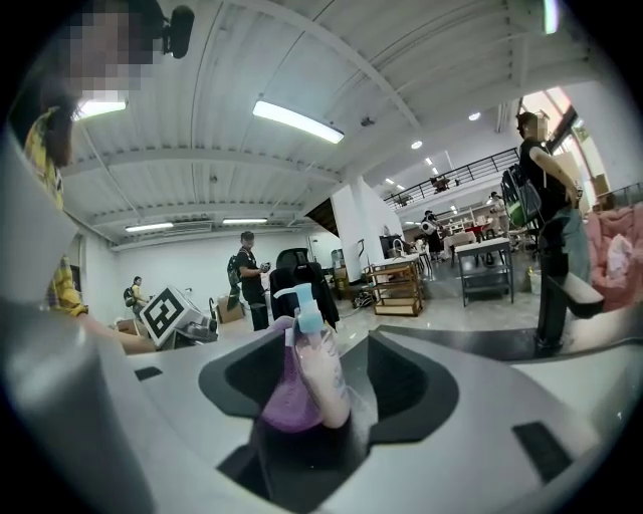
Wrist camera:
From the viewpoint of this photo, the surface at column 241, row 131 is 1.51 m away.
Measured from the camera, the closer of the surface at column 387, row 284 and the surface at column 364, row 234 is the surface at column 387, row 284.
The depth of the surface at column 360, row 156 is 2.66 m.
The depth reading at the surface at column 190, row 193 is 2.30 m.
